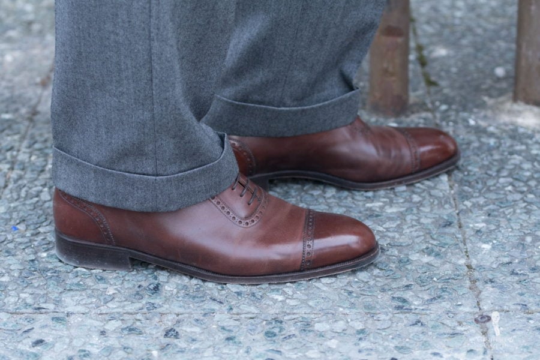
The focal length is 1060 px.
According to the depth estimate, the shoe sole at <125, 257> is 1007 millimetres from the camera.
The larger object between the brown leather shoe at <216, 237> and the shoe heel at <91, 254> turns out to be the brown leather shoe.
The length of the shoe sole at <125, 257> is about 298 millimetres.
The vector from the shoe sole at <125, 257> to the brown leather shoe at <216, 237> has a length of 93 millimetres.
